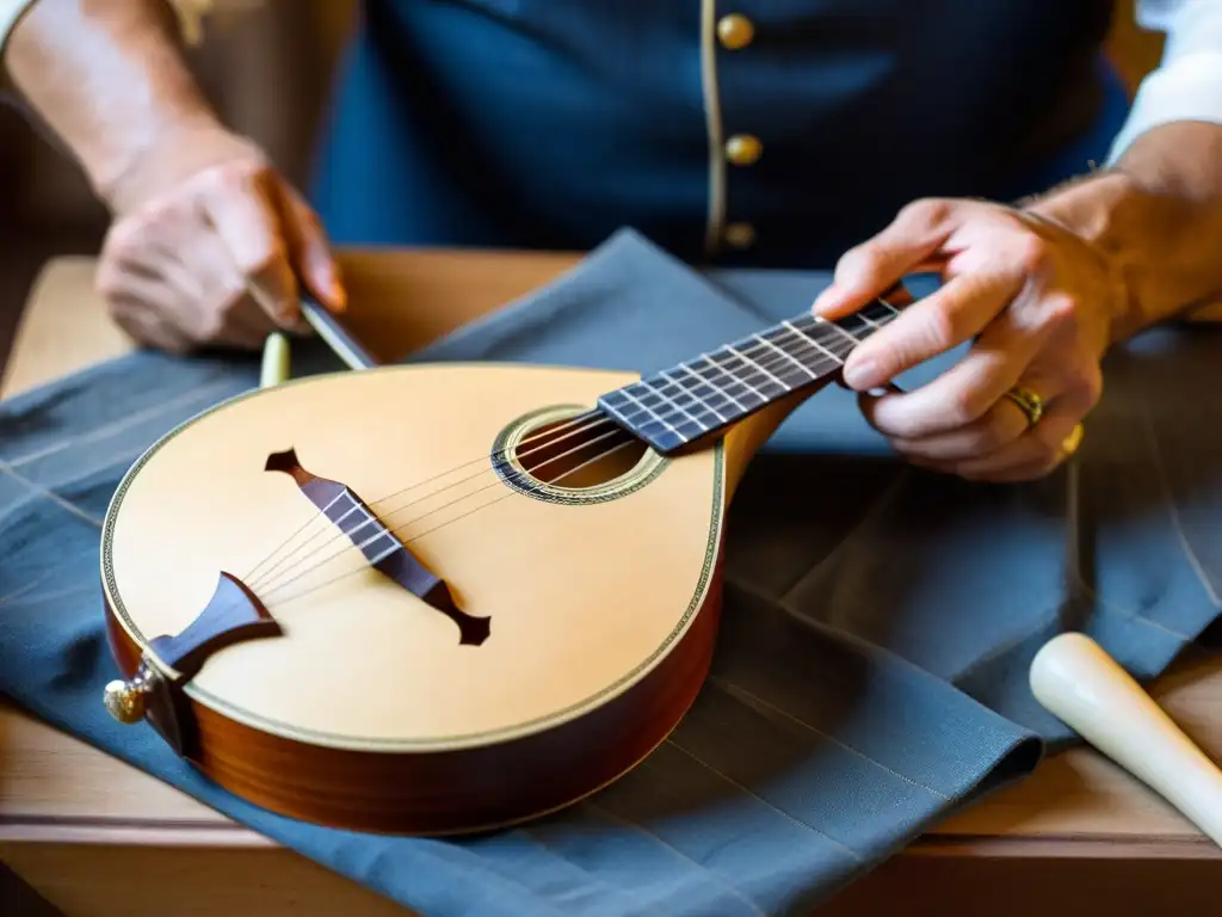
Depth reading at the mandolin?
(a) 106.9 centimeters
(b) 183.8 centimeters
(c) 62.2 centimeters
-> c
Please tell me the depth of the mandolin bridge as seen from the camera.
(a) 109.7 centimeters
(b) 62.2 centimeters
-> b
